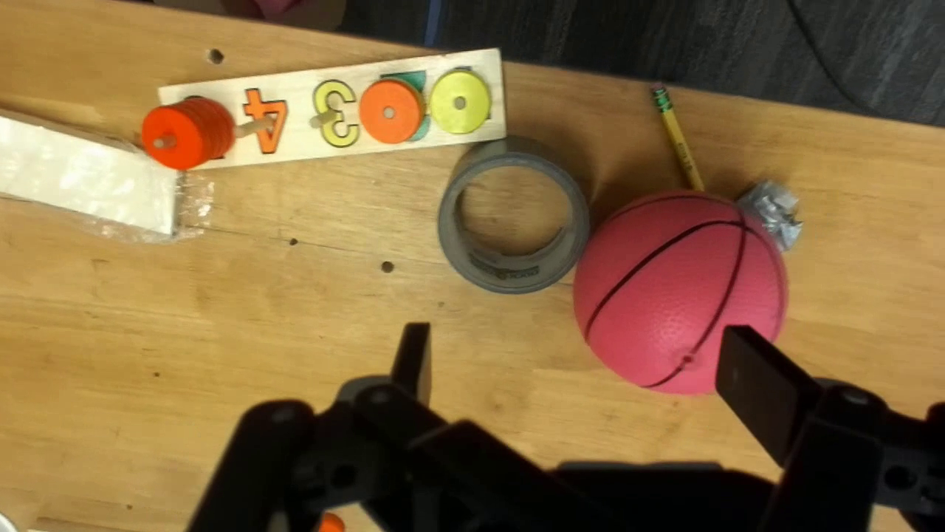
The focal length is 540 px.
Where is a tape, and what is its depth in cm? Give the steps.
Position in the image: (506, 274)
Endpoints: (447, 189), (585, 245)
Apparent size = √((585 - 447)² + (245 - 189)²) = 149 px
True size ≈ 9.1 cm
Distance from the camera = focal length · true size / apparent size = 540 · 9.1 / 149 = 33.0 cm
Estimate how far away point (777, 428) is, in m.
0.131
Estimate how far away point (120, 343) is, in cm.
44.2
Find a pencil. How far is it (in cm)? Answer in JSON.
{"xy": [661, 97], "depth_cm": 32.9}
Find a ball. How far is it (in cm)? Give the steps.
Position in the image: (681, 275)
Endpoints: (598, 357), (757, 222)
Apparent size = √((757 - 598)² + (357 - 222)²) = 209 px
True size ≈ 11.1 cm
Distance from the camera = focal length · true size / apparent size = 540 · 11.1 / 209 = 28.7 cm
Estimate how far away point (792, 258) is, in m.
0.375
